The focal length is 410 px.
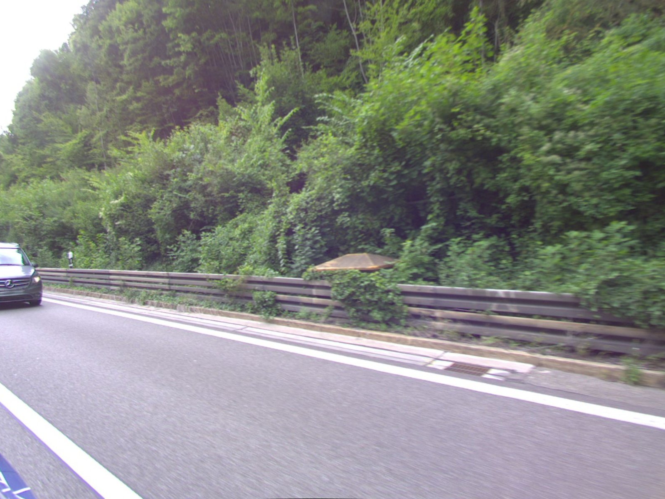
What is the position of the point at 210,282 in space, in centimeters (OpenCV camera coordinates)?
(-307, 79, 1025)

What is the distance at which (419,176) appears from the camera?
8.45 meters

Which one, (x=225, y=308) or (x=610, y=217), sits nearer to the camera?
(x=610, y=217)

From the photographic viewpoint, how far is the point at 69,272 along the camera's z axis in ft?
53.0

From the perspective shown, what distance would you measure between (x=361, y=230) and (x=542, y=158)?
13.7ft

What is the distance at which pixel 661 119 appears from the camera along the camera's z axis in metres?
6.04

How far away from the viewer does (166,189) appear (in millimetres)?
15250

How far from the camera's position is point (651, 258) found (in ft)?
17.1

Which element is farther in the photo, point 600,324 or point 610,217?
point 610,217

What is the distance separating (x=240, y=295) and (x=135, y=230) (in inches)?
304

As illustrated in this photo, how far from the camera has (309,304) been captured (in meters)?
8.29

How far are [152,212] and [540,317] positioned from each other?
12.1 metres

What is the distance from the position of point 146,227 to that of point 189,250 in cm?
330

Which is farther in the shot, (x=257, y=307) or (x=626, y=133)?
(x=257, y=307)

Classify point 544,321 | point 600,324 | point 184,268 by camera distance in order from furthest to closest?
point 184,268 → point 544,321 → point 600,324

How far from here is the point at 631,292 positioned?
16.2 feet

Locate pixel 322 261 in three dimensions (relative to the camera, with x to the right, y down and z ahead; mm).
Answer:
(-231, 261, 9297)

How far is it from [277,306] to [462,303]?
3.97 meters

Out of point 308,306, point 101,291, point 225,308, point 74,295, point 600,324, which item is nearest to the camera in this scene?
point 600,324

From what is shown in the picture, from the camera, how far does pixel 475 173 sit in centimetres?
768

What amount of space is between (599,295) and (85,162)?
40.4 m

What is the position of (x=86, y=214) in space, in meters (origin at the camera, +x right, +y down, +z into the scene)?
(-12.08, -1.66, 19.90)

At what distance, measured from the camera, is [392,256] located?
28.2 ft
